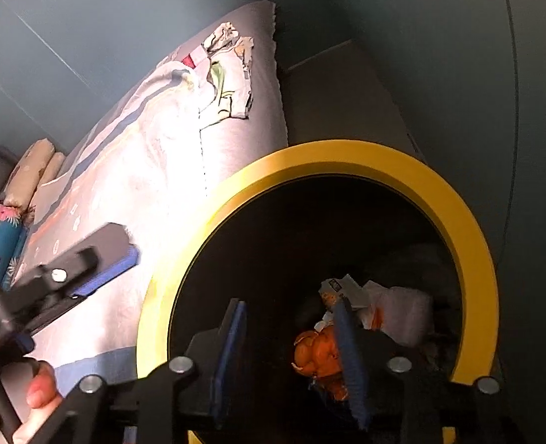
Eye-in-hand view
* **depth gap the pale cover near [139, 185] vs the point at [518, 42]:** 47.7 centimetres
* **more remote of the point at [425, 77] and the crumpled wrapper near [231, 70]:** the crumpled wrapper near [231, 70]
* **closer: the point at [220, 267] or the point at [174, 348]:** the point at [174, 348]
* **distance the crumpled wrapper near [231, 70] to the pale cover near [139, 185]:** 35.2 centimetres
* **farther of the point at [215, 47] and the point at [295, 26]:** the point at [295, 26]
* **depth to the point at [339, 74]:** 129.7 centimetres
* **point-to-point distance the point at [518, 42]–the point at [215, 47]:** 87.2 centimetres
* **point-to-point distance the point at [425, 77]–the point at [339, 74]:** 98.4 centimetres
